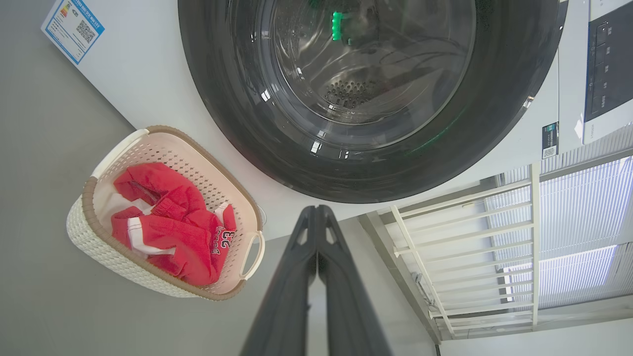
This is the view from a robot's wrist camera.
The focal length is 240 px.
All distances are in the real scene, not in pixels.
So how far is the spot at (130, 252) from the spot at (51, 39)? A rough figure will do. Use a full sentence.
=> In the real scene, the spot at (130, 252) and the spot at (51, 39) are separated by 393 mm, point to point.
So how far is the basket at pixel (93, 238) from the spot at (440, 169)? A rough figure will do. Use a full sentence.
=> In the real scene, the basket at pixel (93, 238) and the spot at (440, 169) are separated by 476 mm, point to point.
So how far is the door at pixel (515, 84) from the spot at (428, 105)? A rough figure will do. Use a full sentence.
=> In the real scene, the door at pixel (515, 84) and the spot at (428, 105) are separated by 104 mm, point to point.
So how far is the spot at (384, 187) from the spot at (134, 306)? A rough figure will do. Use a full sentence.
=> In the real scene, the spot at (384, 187) and the spot at (134, 306) are separated by 449 mm, point to point.
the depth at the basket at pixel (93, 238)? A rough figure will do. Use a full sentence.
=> From the viewpoint of this photo, the basket at pixel (93, 238) is 285 mm away.
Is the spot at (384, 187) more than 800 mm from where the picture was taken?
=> No
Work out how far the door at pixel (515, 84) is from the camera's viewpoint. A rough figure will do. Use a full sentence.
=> The range from the camera to the door at pixel (515, 84) is 299 mm.
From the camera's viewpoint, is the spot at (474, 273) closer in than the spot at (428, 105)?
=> No
